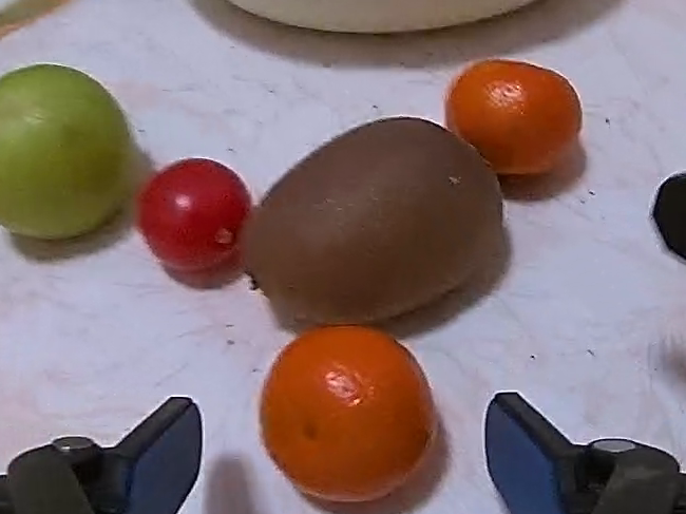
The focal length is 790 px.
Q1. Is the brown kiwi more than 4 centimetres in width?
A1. Yes

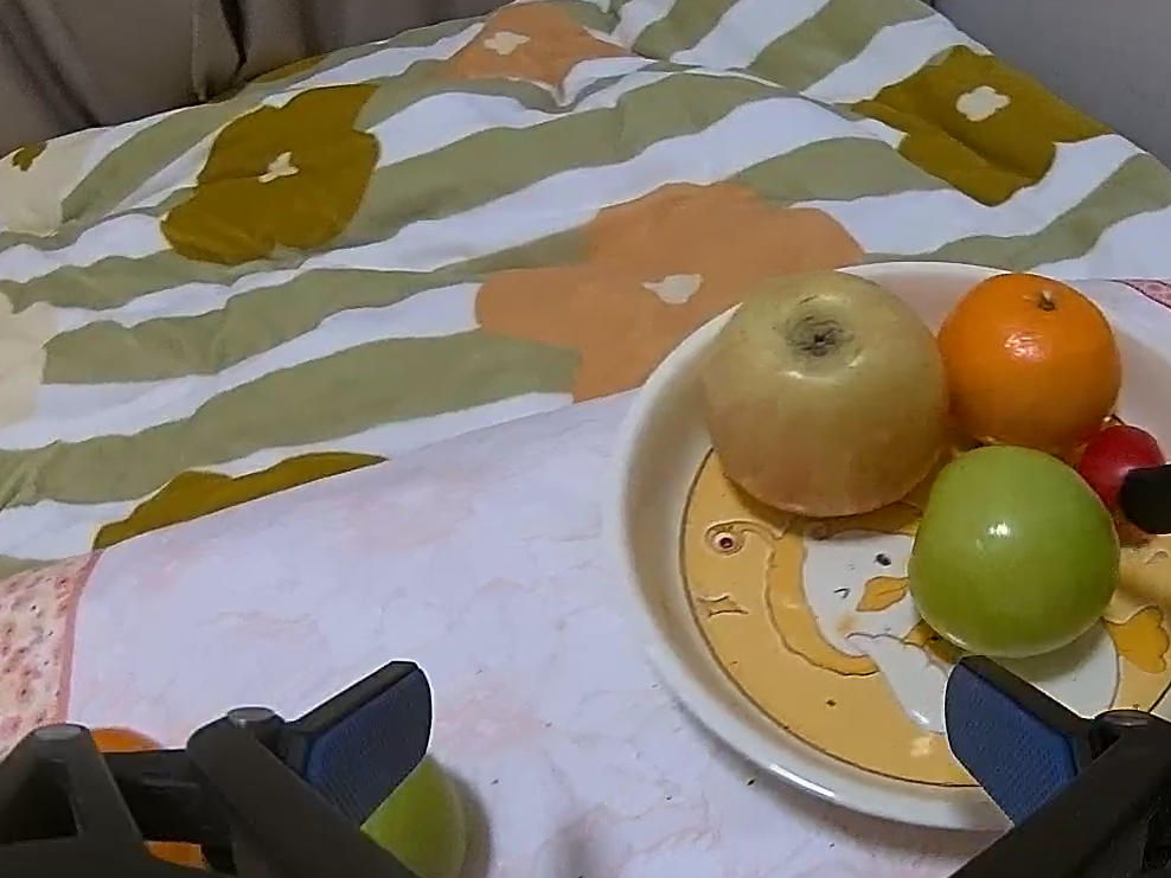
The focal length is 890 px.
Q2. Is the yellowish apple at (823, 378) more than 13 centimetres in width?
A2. No

